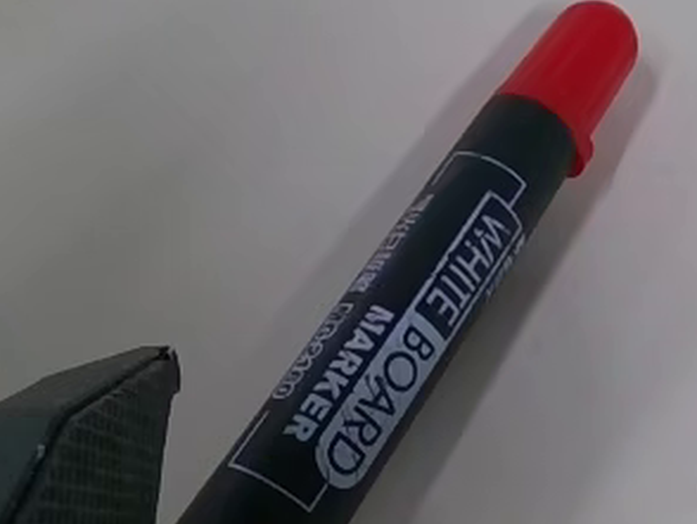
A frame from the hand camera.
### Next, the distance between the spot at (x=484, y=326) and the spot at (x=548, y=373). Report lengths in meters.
0.013 meters

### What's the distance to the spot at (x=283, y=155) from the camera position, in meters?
0.167 meters

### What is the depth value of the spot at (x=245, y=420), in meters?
0.145 meters

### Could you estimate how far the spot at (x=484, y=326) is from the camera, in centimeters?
15.5 centimeters

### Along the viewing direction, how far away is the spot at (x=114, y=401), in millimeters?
84 millimeters

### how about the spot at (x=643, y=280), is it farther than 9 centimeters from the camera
Yes

